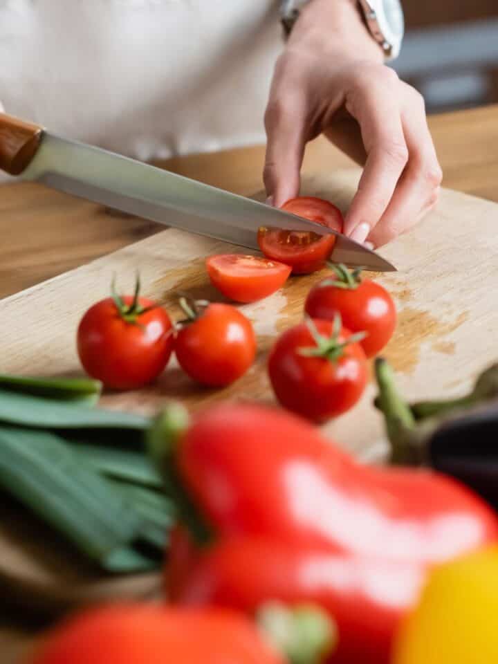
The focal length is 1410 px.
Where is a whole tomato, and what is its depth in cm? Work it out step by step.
Position in the image: (125, 340)
Opposite edges: (90, 375), (158, 306)
Span in pixels = sqrt((158 - 90)^2 + (375 - 306)^2) = 97 px
Real span ≈ 4.4 cm
Distance from the camera = focal length * real span / span in pixels = 1410 * 4.4 / 97 = 64.0 cm
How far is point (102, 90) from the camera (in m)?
0.890
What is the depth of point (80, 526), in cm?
53.9
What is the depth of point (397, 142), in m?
0.762
